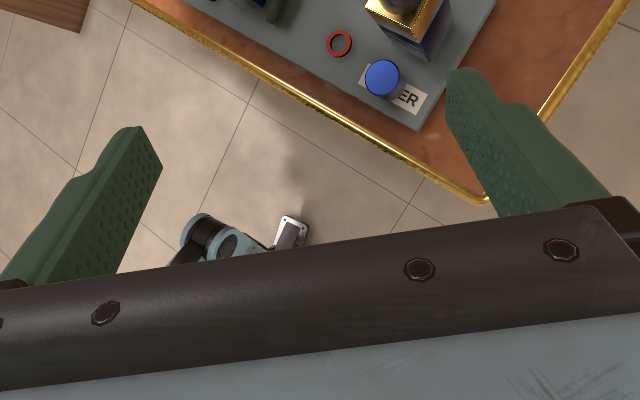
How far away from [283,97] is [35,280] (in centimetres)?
119.1

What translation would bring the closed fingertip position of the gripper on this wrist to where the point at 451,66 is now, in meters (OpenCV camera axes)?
(0.110, -0.073, 0.155)

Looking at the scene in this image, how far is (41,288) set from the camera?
0.235 ft

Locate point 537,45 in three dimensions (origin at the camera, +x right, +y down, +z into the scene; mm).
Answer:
(159, -113, 292)

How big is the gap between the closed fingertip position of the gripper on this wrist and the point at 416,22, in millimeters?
129

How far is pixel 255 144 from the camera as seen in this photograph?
1288mm

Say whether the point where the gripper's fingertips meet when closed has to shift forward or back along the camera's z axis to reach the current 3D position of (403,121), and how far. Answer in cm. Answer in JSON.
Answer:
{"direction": "forward", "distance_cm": 17.2}

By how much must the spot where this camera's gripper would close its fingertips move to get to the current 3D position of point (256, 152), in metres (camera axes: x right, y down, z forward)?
(-0.195, -0.124, 1.139)

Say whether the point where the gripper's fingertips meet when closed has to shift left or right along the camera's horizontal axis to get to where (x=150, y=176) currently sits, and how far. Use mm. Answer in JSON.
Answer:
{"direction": "left", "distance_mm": 53}

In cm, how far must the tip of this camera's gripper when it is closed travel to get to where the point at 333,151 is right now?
104.5

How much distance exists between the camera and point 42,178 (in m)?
1.703

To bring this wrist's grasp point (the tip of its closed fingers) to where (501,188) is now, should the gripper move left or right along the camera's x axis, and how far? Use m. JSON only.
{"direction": "right", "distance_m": 0.056}

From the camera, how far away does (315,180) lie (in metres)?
1.218

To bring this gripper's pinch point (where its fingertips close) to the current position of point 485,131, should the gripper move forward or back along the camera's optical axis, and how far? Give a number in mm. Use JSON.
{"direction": "back", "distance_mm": 40}

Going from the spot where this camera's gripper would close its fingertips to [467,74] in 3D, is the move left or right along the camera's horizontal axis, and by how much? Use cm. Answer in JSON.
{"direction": "right", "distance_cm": 5.8}

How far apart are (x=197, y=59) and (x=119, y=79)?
1.191 ft

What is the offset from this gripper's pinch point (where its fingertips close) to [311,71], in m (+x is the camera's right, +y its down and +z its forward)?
(0.002, -0.083, 0.199)

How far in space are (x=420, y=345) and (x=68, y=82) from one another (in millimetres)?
1907

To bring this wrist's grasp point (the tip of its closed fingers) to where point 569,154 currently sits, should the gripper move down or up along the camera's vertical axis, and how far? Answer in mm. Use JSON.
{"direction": "down", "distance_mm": 18}

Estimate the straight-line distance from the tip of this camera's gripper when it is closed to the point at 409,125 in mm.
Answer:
192
